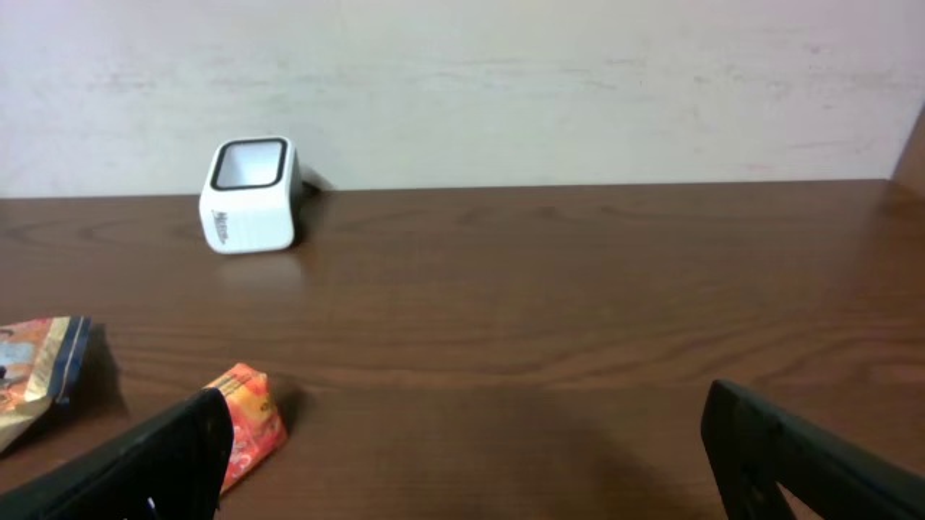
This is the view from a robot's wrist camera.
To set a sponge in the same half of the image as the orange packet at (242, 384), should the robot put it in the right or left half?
left

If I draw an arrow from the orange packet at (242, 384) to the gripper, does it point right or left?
right

